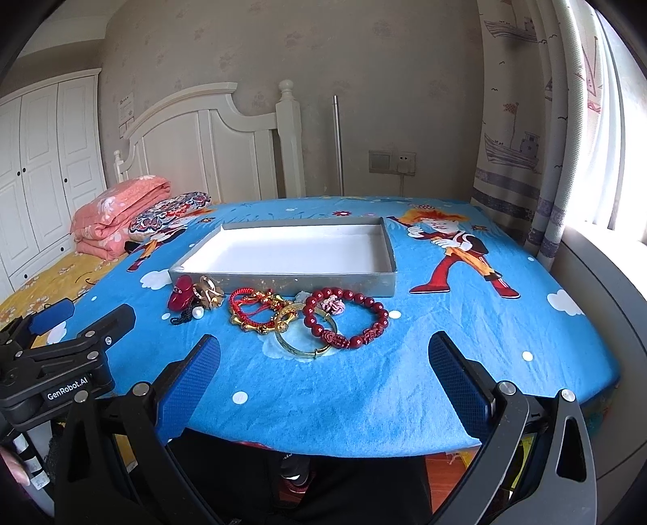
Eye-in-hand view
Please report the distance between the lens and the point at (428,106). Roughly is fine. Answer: The camera is 70 cm from the point at (428,106).
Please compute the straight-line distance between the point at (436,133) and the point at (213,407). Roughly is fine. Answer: Estimated: 97 cm.
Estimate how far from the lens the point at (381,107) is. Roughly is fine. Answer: I'd say 76 cm.
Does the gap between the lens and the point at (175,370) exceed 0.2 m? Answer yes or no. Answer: no
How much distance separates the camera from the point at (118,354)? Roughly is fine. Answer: It's about 20 cm away.
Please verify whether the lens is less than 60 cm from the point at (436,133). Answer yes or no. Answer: no
